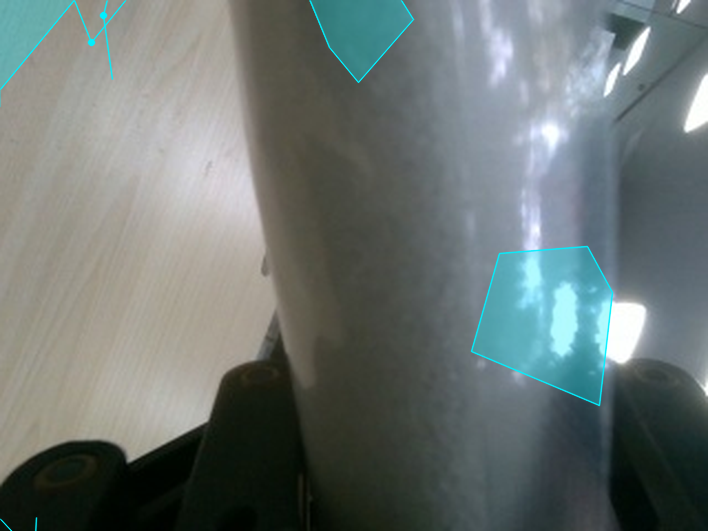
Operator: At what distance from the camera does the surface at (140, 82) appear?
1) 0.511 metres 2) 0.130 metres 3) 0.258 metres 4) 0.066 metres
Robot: 3) 0.258 metres
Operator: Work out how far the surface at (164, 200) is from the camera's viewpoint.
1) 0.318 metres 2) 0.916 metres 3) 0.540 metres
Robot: 1) 0.318 metres
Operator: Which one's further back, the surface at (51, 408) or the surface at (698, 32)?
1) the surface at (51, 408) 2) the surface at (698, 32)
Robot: 2) the surface at (698, 32)
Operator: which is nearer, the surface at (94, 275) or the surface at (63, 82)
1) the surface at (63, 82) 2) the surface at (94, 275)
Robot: 1) the surface at (63, 82)
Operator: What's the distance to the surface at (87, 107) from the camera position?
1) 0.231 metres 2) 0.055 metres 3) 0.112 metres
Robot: 1) 0.231 metres
